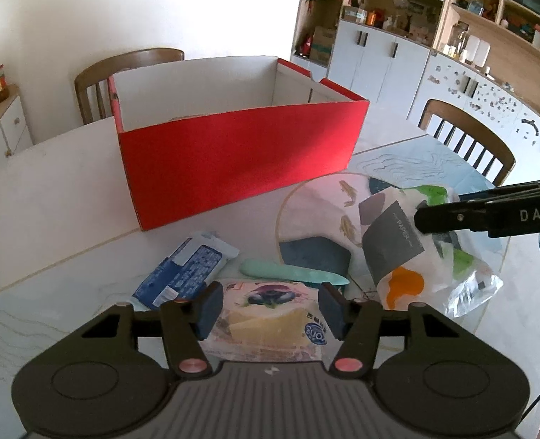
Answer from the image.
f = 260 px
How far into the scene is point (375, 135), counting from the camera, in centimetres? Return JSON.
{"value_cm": 47}
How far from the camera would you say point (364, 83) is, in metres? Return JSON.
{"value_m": 2.16}
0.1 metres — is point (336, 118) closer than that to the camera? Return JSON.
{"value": false}
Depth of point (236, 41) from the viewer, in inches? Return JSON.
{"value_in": 40}
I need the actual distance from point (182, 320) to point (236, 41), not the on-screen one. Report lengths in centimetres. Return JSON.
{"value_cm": 127}
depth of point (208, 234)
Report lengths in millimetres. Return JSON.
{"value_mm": 242}
